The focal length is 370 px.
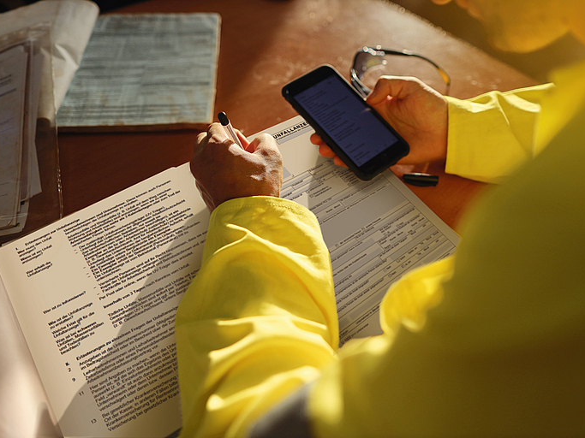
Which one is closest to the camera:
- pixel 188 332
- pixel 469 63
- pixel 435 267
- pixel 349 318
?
pixel 435 267

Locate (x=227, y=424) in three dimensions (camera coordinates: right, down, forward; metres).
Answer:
(-0.05, 0.14, 0.26)

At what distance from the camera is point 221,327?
0.30 metres

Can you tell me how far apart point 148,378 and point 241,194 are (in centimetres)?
21

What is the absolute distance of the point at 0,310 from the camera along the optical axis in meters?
0.38

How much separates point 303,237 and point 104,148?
37 centimetres

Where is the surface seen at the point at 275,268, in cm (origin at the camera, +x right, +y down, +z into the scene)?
(-2, 5, 35)

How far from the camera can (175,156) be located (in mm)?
563

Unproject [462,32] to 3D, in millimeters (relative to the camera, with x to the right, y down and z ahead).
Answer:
(118, -130, 256)

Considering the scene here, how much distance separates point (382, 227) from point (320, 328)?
187mm

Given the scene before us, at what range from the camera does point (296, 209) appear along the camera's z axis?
0.40 meters

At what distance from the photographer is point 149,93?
2.05ft

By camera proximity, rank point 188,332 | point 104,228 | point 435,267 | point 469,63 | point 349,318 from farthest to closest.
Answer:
point 469,63
point 104,228
point 349,318
point 188,332
point 435,267

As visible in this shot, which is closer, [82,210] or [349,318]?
[349,318]

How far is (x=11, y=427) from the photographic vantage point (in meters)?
0.30

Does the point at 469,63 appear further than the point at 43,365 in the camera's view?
Yes

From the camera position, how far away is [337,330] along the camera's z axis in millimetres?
350

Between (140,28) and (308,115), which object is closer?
(308,115)

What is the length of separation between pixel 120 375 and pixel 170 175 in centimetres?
26

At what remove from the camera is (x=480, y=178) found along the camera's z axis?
1.68 feet

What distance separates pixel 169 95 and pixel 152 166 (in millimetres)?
144

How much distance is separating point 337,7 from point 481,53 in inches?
12.0

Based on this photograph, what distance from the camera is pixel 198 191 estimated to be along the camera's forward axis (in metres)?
0.50
